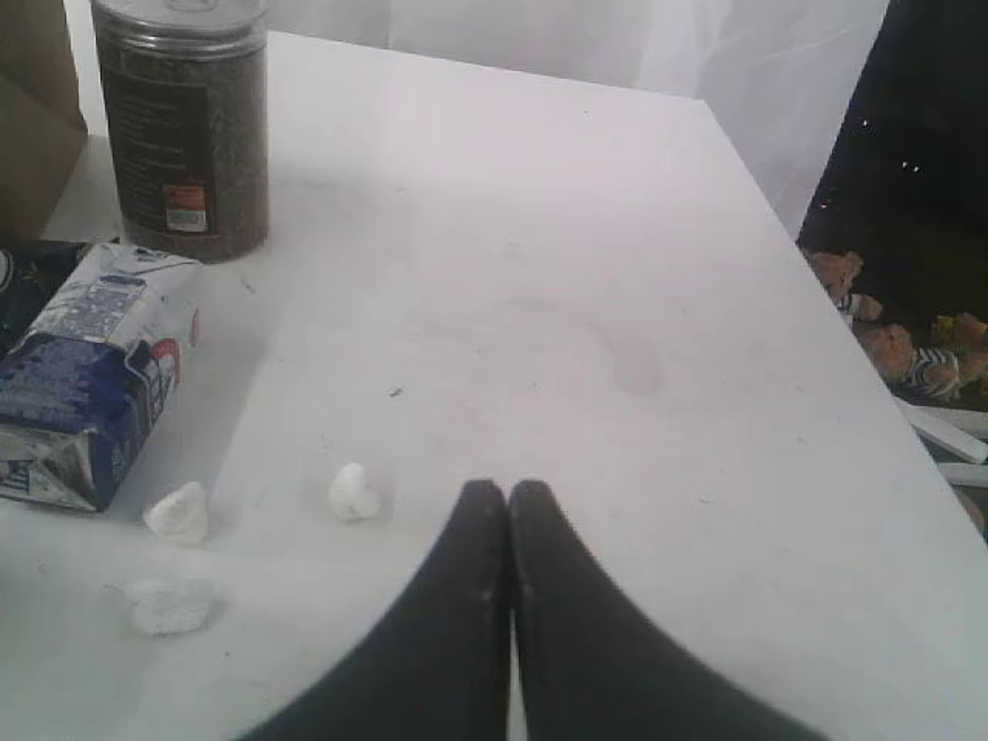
**In the image from the wrist camera, what shift lines the gripper up on the dark can seen at <181, 124> in mm? Answer in JSON. Use signs: + is left and down.**
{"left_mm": 139, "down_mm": -44}

**Do we move right or left to line up with the blue-white carton seen at <94, 371>? Answer in JSON.**
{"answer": "left"}

**Still short of the dark can seen at <181, 124> after the jaws advance 400 millimetres straight ahead? Answer in JSON.**
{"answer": false}

